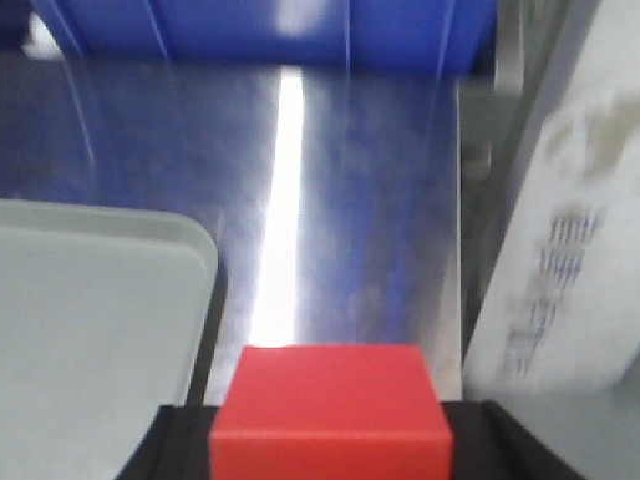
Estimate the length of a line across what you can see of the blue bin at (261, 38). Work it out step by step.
Actual size ≈ 31.0 cm
Edges: (56, 38), (488, 38)
Size in pixels = 488 − 56 = 432 px
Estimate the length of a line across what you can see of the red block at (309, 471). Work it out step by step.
Actual size ≈ 3.0 cm
Edges: (212, 471), (448, 471)
Size in pixels = 448 − 212 = 236 px
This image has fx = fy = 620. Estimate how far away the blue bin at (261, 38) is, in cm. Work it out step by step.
Distance = focal length × actual size ÷ size in pixels = 620 × 31.0 ÷ 432 = 44.5 cm
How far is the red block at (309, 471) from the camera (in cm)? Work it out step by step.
Distance = focal length × actual size ÷ size in pixels = 620 × 3.0 ÷ 236 = 7.9 cm
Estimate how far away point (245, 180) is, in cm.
39.2
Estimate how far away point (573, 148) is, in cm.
75.8
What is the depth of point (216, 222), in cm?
37.3
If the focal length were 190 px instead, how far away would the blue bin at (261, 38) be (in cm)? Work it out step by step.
Distance = focal length × actual size ÷ size in pixels = 190 × 31.0 ÷ 432 = 13.6 cm
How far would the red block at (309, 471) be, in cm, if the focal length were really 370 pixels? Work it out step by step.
Distance = focal length × actual size ÷ size in pixels = 370 × 3.0 ÷ 236 = 4.7 cm
